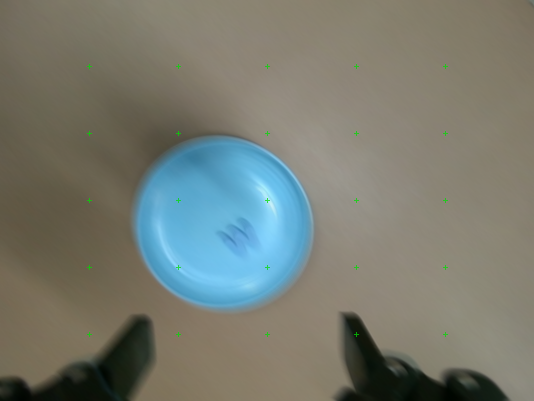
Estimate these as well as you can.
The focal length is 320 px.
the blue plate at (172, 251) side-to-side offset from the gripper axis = left by 10.2 centimetres
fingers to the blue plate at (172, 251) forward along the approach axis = 21.8 centimetres
